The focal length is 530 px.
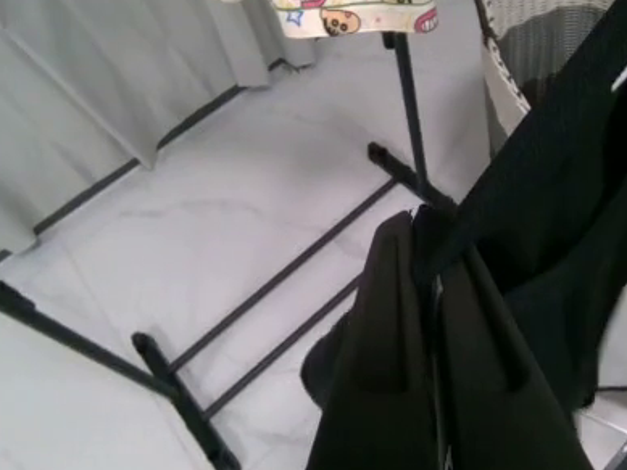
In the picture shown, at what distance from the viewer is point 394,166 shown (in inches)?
50.16

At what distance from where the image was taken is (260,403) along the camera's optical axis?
107.0 centimetres

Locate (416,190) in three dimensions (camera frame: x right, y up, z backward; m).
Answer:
(0.247, 0.104, -1.234)

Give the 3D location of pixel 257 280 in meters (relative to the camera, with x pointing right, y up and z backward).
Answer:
(-0.126, -0.107, -1.230)

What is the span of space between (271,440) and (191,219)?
61.0 cm

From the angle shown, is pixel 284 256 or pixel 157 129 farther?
pixel 157 129

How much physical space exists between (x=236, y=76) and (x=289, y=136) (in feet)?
0.856

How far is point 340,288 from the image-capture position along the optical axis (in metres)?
1.161

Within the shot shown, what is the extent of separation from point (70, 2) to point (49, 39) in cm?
9.3

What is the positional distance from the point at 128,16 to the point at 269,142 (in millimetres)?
444

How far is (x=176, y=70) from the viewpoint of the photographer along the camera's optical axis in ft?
4.803

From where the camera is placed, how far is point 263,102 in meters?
1.551

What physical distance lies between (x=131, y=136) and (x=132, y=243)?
29.0 cm

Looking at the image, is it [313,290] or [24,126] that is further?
[24,126]

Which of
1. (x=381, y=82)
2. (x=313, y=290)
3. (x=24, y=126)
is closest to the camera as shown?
(x=313, y=290)

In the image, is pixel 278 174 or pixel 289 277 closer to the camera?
pixel 289 277

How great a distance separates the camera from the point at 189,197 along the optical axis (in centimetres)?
142.5

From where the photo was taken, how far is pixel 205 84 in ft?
5.041

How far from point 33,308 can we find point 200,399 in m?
0.452

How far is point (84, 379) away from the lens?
3.973ft

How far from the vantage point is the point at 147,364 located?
45.34 inches

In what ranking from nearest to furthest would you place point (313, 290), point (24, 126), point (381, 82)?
point (313, 290) → point (24, 126) → point (381, 82)

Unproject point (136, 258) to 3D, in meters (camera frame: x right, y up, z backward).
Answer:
(-0.436, -0.060, -1.358)
